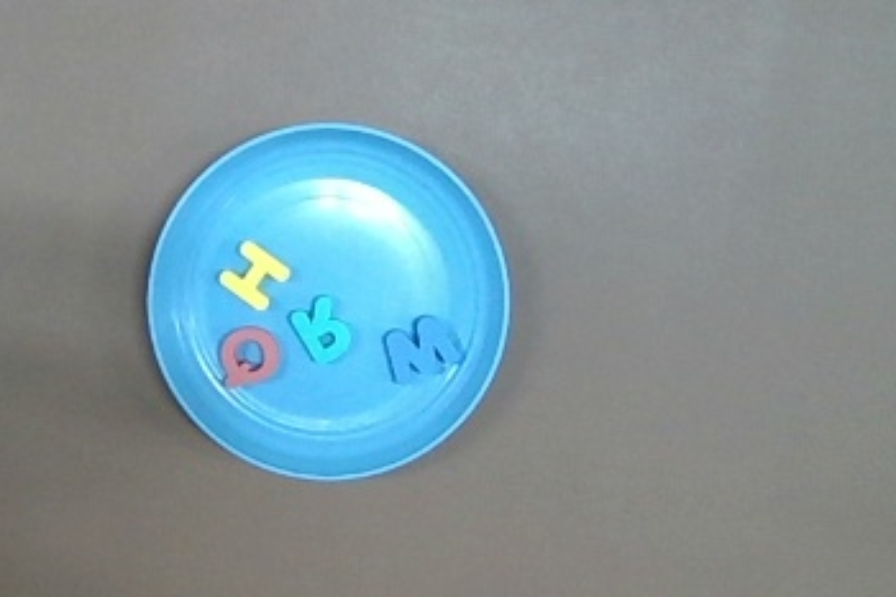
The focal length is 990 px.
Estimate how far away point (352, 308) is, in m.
0.563
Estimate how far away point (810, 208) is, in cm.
55.6
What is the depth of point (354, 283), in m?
0.561
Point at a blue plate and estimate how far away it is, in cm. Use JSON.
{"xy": [331, 280], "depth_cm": 56.1}
